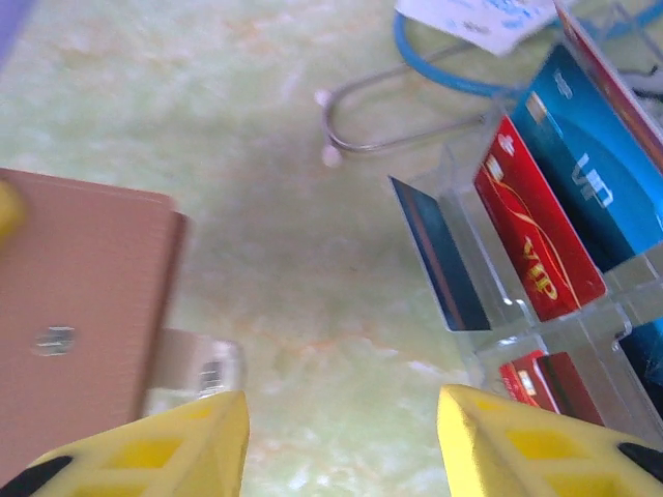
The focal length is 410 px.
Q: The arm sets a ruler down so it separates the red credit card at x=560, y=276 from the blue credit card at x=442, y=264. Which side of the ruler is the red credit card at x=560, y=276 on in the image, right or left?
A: right
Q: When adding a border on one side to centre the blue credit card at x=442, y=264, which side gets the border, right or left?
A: right
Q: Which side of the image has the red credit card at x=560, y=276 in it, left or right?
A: right
